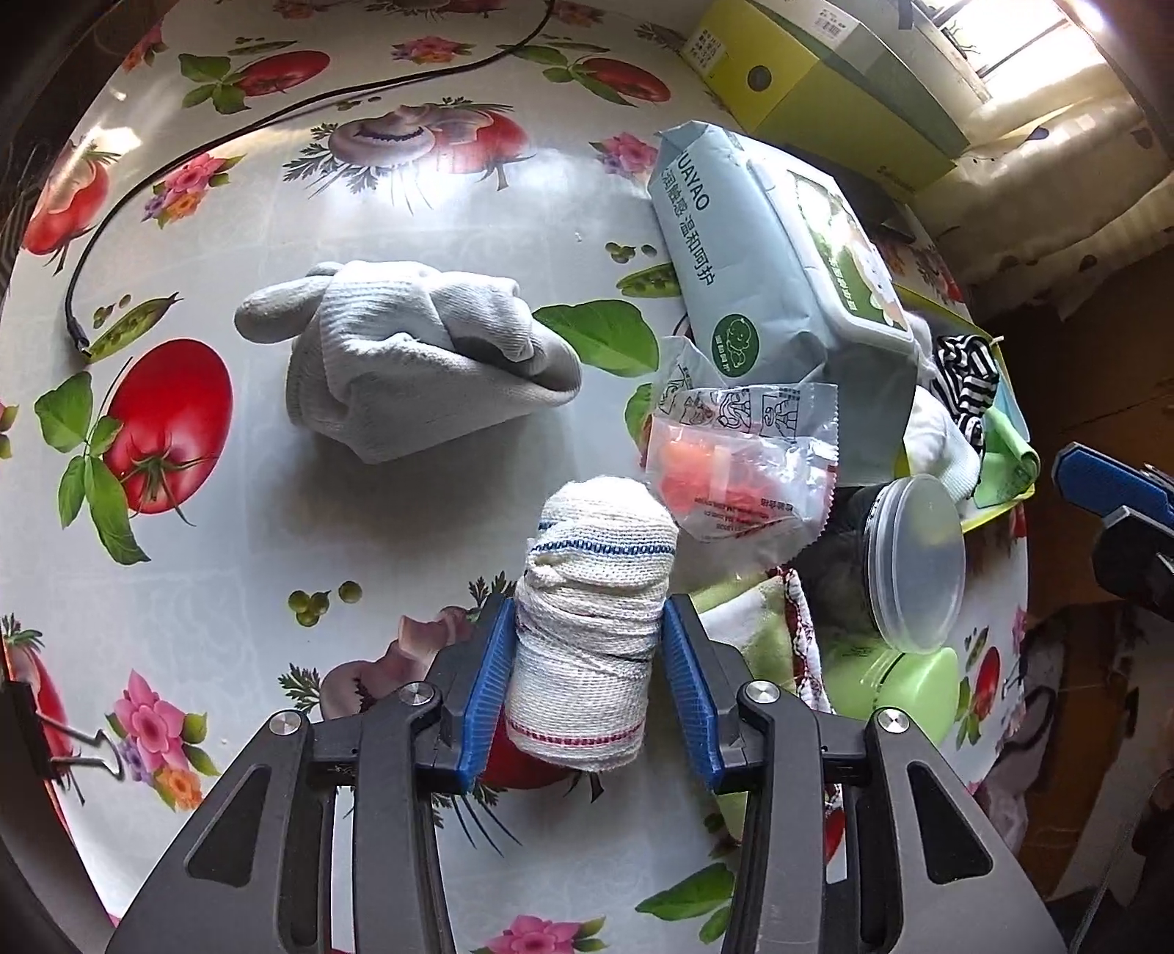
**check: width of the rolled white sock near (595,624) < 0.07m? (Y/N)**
Y

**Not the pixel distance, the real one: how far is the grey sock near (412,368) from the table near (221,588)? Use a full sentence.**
In the real scene, the grey sock near (412,368) and the table near (221,588) are separated by 0.101m, point to point.

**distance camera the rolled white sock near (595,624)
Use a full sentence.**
The rolled white sock near (595,624) lies at roughly 0.105m from the camera.

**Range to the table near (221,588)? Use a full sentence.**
The z-distance from the camera to the table near (221,588) is 0.112m.

